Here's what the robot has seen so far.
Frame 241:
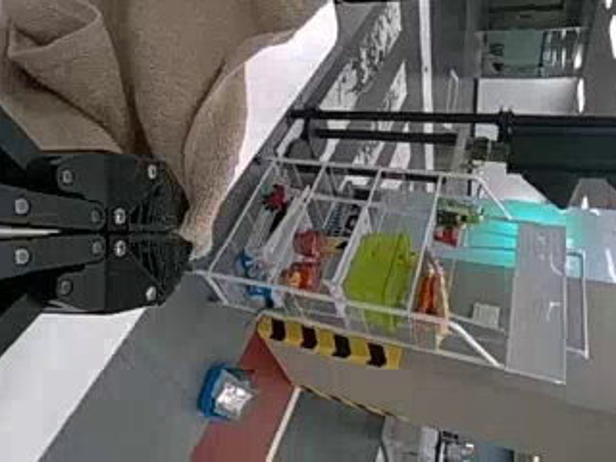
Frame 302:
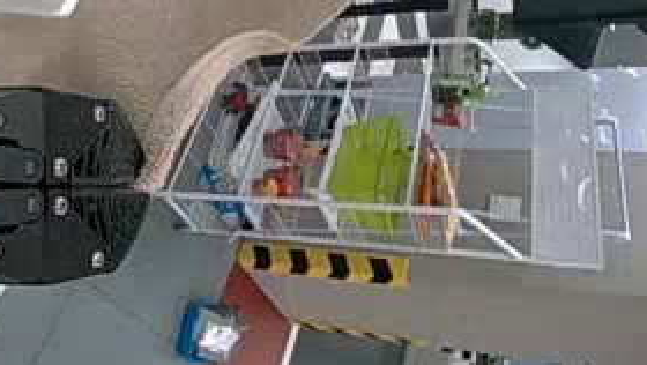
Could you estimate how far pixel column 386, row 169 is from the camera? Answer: 159 centimeters.
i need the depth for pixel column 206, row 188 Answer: 180 centimeters.
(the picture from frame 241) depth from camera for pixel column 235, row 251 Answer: 192 centimeters.
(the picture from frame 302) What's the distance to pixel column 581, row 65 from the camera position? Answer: 204 centimeters.
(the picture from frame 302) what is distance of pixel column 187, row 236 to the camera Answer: 199 centimeters.
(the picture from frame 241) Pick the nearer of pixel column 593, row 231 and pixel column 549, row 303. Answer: Pixel column 549, row 303.
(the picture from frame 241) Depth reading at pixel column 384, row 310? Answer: 144 centimeters.
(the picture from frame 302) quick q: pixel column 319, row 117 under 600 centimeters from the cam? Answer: Yes.
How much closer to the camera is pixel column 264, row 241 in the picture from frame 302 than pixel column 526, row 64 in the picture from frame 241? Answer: 779 centimeters.
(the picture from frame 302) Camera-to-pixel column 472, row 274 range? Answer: 202 centimeters.
